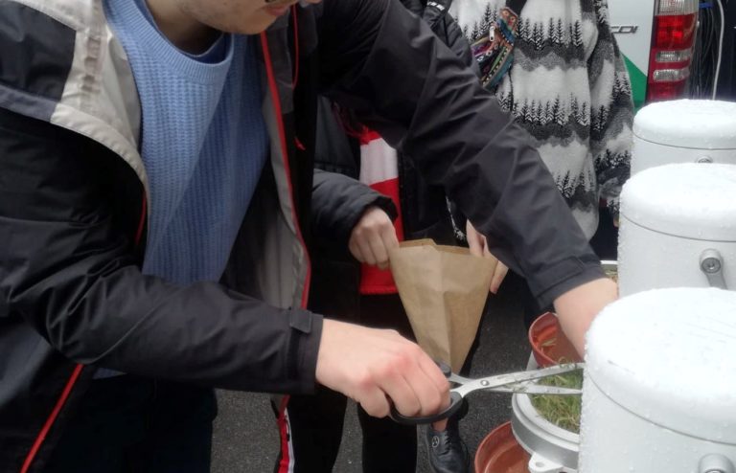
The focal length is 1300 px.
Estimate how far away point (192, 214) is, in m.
1.68
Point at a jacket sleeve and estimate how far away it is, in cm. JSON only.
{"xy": [338, 181], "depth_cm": 196.7}
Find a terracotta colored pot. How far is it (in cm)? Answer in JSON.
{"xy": [550, 342], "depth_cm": 180.4}
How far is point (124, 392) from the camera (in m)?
1.73
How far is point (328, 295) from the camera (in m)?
2.10
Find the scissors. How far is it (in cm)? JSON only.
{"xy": [494, 387], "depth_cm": 146.7}
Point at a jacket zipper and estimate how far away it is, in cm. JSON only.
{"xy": [286, 160], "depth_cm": 166.2}
